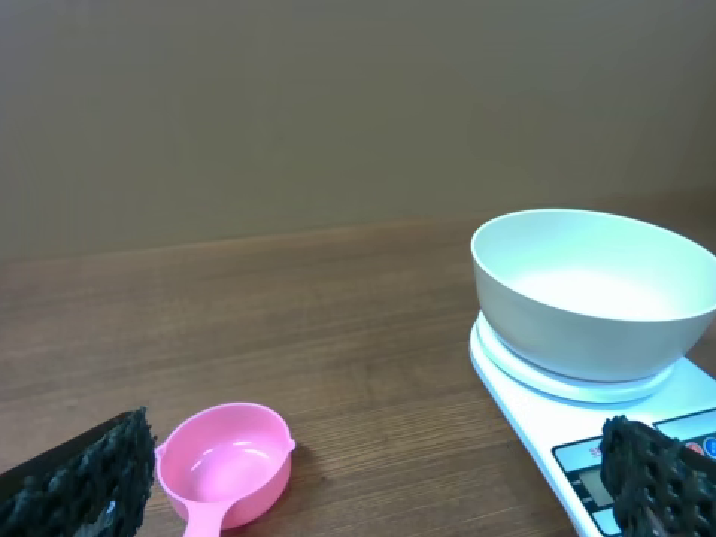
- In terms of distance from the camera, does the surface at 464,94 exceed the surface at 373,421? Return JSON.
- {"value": true}
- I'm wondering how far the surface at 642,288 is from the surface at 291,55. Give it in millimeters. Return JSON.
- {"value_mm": 420}
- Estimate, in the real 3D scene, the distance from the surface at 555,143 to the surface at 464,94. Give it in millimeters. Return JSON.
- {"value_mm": 154}
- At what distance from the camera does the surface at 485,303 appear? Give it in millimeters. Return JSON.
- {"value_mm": 330}
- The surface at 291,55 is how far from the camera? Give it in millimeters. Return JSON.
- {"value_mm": 533}
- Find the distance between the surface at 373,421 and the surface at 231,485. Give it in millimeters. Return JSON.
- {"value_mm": 99}
